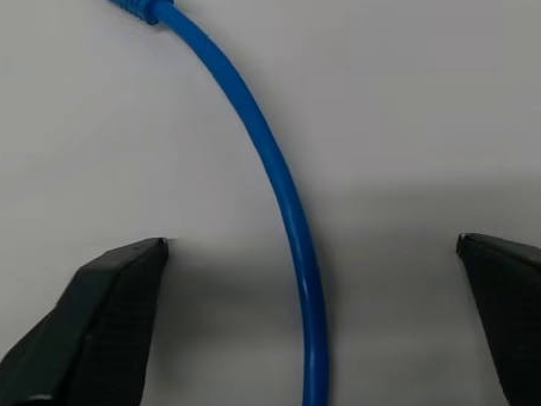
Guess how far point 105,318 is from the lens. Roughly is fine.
Point 105,318 sits about 7cm away.
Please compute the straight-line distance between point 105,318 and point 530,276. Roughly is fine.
Roughly 7cm in a straight line.
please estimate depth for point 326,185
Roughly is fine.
The camera is 10cm from point 326,185.
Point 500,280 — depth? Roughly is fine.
It's 8cm away.
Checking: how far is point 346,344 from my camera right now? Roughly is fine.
Close to 9cm.
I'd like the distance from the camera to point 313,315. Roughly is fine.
About 9cm from the camera.
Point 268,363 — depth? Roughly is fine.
Around 9cm.
